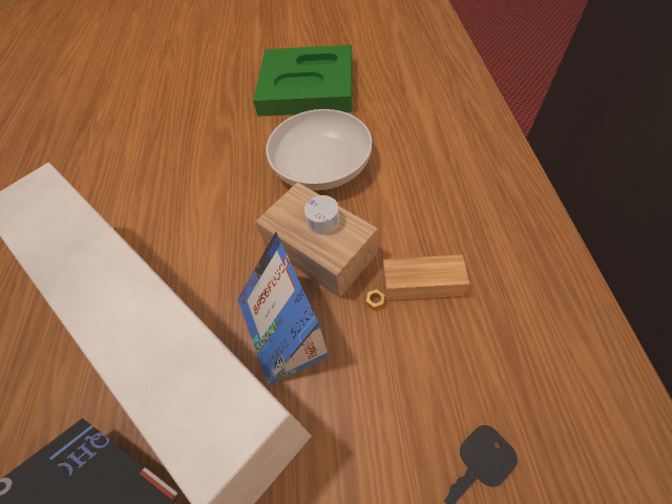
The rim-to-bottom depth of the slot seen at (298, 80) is 5 millimeters.
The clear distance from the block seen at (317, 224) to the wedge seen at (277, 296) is 8 millimeters.
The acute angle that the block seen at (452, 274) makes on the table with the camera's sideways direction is 1 deg.
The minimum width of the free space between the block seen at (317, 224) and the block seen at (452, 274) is 13 millimeters.
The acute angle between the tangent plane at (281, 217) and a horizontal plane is 0 deg.
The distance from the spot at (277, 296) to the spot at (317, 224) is 59 millimeters.
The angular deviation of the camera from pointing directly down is 32 deg.
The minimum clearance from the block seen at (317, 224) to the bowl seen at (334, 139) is 9 millimeters.
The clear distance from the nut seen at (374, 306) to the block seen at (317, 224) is 16 millimeters.
